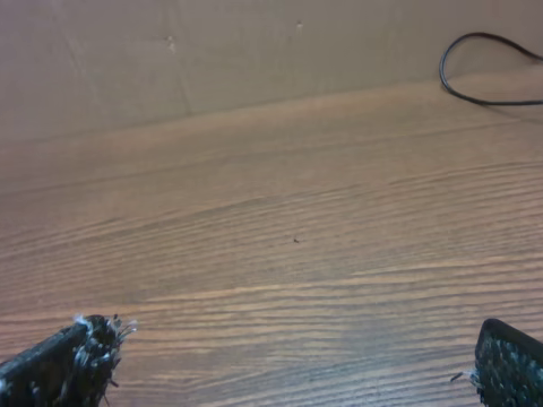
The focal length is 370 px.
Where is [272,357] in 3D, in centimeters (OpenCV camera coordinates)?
(0.1, 10.6, 25.2)

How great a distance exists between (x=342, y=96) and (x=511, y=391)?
539 mm

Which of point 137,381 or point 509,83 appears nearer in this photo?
point 137,381

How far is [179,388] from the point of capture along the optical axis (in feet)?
0.817

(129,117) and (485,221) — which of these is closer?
(485,221)

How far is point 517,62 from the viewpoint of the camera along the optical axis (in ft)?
1.787

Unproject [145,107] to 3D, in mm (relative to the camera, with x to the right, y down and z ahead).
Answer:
(-205, -157, 617)

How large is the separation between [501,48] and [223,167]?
0.462 m

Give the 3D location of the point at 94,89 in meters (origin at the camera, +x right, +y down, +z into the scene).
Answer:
(-0.279, -0.180, 0.601)

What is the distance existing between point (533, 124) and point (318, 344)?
371 millimetres

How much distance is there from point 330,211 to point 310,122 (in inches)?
7.93

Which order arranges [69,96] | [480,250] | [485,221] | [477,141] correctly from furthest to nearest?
[69,96], [477,141], [485,221], [480,250]

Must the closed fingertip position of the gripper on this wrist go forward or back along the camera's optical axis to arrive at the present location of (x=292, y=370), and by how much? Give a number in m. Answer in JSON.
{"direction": "forward", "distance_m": 0.148}

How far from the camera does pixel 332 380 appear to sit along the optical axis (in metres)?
0.231

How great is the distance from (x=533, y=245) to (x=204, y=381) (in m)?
0.271

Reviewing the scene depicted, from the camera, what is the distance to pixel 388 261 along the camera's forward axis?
296 millimetres

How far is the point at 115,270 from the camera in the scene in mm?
353

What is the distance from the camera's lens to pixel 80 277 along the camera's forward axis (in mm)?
355

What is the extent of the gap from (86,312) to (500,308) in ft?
1.061

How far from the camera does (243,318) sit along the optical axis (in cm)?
28.3

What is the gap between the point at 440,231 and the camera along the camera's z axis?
1.017ft

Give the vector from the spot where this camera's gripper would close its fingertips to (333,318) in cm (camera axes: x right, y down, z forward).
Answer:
(3.8, 5.0, 17.2)

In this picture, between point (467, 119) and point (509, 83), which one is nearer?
point (467, 119)

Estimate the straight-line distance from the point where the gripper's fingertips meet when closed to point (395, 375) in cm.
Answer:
16.5

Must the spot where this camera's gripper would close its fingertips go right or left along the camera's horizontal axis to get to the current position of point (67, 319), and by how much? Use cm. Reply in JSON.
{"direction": "left", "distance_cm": 17.6}

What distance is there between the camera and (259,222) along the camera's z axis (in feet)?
1.205

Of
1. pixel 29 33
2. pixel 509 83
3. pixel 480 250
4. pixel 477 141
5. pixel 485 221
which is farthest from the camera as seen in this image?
pixel 29 33
